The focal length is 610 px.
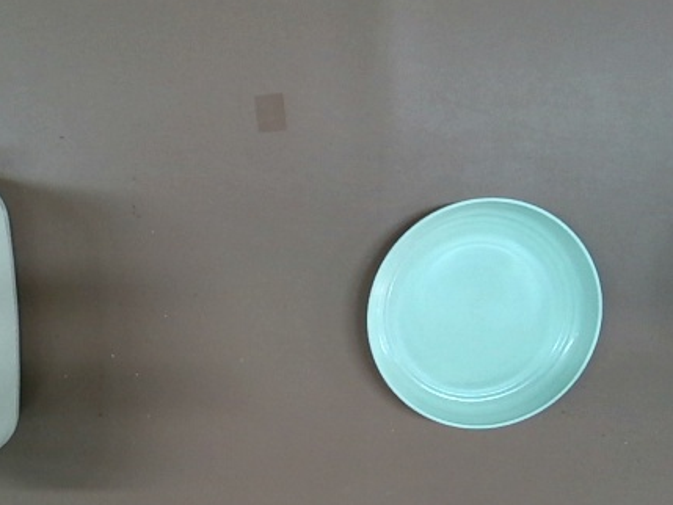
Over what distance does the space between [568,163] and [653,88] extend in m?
0.090

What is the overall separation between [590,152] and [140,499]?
1.653 feet

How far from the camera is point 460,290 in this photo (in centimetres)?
53.5

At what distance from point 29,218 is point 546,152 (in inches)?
17.50

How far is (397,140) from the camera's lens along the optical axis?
52.6 cm

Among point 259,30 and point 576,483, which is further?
point 576,483

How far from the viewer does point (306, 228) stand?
1.724 ft

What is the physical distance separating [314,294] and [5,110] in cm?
30.3

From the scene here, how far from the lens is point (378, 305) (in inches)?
20.44

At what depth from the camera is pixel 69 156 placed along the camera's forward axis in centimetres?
50.0

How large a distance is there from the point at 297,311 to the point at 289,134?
0.151 meters

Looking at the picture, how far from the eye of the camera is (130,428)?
0.527 m

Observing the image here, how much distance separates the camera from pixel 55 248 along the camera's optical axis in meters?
0.506

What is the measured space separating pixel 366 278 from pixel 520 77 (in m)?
0.209

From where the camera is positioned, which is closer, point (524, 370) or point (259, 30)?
point (259, 30)

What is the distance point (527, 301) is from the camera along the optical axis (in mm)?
542

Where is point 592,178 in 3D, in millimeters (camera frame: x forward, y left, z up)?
(545, -216, 62)

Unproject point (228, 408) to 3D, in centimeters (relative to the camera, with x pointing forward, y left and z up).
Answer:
(53.4, 9.8, -14.1)

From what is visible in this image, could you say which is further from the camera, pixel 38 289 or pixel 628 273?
pixel 628 273

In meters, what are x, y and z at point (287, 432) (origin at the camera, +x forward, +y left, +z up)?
(0.541, 0.045, -0.164)

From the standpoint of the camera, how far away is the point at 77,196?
1.654 ft
